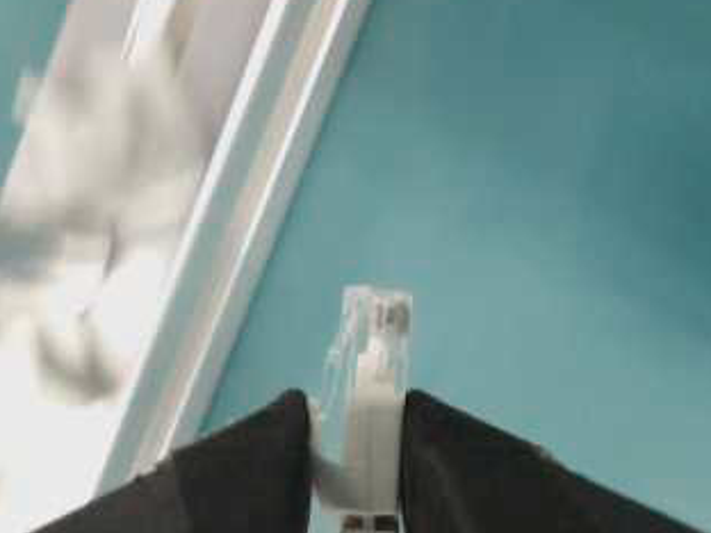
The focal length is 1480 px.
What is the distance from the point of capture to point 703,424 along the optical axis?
203 mm

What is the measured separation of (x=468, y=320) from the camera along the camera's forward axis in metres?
0.214

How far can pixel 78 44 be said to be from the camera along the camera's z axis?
201mm

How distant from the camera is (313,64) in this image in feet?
0.709

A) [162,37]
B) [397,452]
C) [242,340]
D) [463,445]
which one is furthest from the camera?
[242,340]

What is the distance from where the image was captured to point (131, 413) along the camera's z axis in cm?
21.0

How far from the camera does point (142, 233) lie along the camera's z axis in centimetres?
20.4

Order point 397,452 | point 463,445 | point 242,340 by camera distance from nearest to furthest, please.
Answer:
point 463,445, point 397,452, point 242,340

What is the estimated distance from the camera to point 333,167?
22.2 centimetres

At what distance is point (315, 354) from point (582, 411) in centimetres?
4.1

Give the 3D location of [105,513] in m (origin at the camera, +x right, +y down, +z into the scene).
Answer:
(-0.017, 0.017, 0.102)

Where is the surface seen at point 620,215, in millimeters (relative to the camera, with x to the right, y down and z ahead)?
(37, -7, 207)

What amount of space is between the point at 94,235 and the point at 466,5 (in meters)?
0.063

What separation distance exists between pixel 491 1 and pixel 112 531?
0.134 meters

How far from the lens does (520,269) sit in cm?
21.2

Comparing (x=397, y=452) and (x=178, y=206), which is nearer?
(x=397, y=452)

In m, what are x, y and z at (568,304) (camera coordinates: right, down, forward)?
(0.030, 0.005, 0.209)

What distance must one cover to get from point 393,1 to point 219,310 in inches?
2.04

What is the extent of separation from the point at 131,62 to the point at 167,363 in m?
0.044

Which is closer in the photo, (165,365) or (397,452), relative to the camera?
(397,452)

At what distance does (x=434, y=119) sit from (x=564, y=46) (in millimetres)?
21

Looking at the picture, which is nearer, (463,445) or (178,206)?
(463,445)

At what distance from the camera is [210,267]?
214mm
